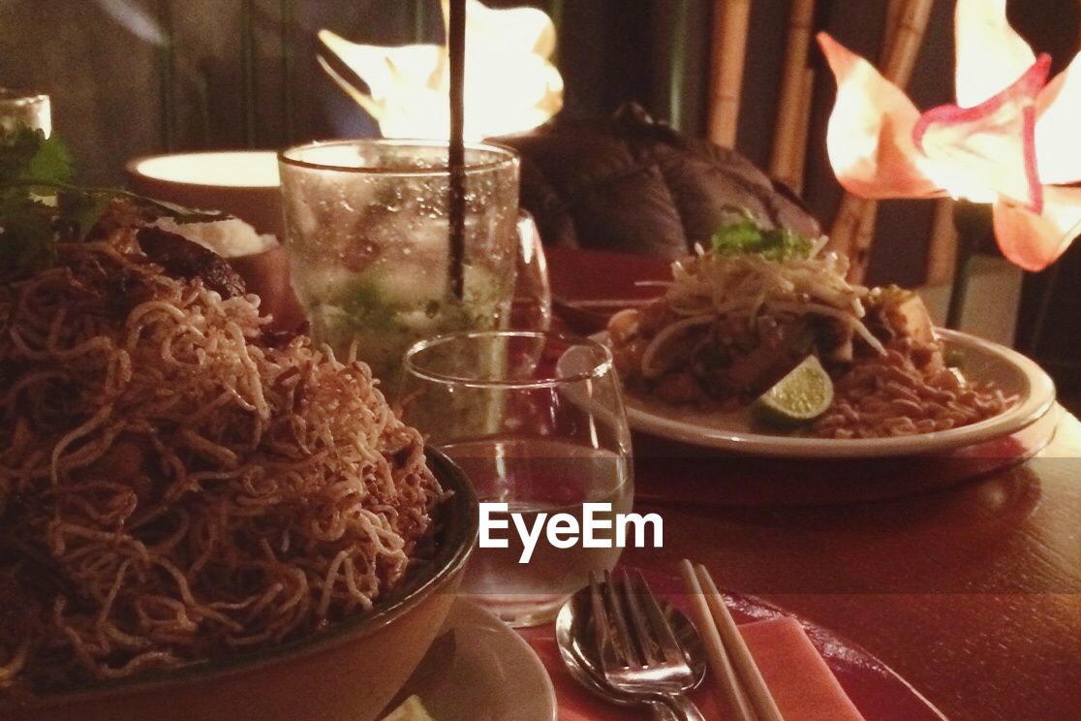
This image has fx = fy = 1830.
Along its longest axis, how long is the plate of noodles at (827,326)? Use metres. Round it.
0.28

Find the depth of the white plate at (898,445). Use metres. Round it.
0.92

